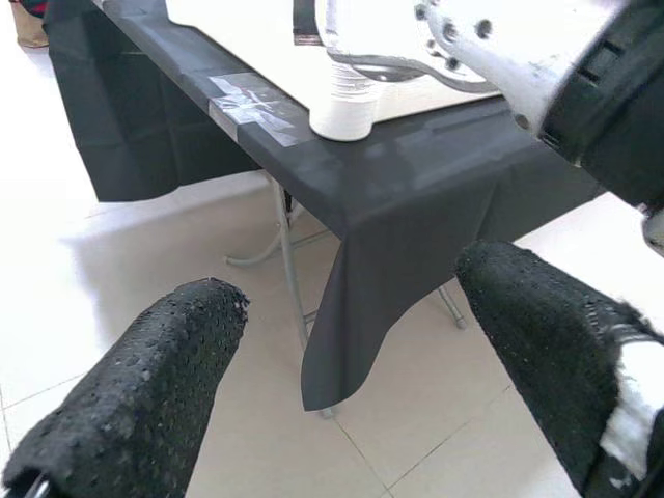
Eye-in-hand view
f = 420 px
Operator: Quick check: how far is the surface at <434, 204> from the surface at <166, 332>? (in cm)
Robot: about 29.0 cm
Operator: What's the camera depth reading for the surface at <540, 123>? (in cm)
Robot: about 14.8 cm
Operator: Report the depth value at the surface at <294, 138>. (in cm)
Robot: about 36.1 cm
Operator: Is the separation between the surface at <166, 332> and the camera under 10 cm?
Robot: yes
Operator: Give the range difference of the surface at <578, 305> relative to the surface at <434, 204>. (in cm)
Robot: about -27.0 cm
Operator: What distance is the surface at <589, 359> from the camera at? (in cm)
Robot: about 6.2 cm
